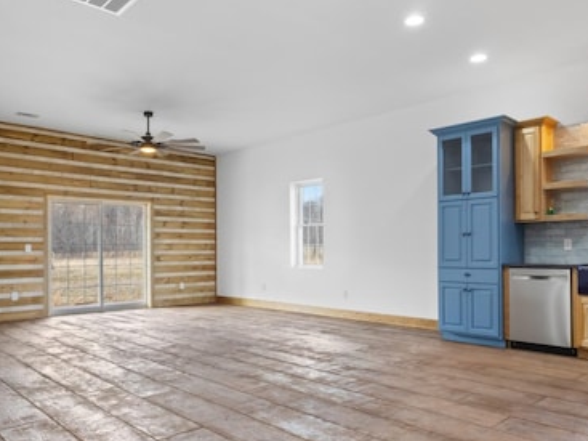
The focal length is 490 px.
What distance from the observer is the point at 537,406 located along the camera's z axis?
3192 millimetres

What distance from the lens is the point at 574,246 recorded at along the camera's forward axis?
5.21 metres

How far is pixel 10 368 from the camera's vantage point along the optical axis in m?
4.40

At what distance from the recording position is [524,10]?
13.5 feet

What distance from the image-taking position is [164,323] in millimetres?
7118

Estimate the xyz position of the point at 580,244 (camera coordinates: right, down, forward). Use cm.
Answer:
(305, 26, 516)

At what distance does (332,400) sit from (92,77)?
4.50 meters

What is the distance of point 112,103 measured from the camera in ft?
22.0

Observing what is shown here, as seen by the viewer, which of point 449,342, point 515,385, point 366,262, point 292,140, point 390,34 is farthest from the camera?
point 292,140

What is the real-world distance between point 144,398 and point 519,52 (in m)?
4.67

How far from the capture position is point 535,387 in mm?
3642

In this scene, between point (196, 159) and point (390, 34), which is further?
point (196, 159)

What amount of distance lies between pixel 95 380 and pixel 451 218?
404cm

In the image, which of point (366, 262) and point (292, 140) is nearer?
point (366, 262)

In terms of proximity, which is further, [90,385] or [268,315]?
[268,315]

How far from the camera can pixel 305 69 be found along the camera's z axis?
5.50 meters

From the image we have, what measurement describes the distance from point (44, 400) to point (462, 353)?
12.3ft

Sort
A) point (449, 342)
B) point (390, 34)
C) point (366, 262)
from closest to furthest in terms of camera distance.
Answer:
point (390, 34) → point (449, 342) → point (366, 262)

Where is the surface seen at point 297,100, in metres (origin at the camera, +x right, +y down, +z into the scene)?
(0.05, -1.57, 6.60)

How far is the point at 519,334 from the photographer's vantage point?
5011 millimetres

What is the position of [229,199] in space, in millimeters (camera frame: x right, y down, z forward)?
(-1265, -397, 9866)

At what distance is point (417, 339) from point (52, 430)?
158 inches

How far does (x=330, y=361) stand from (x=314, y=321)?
2693 mm
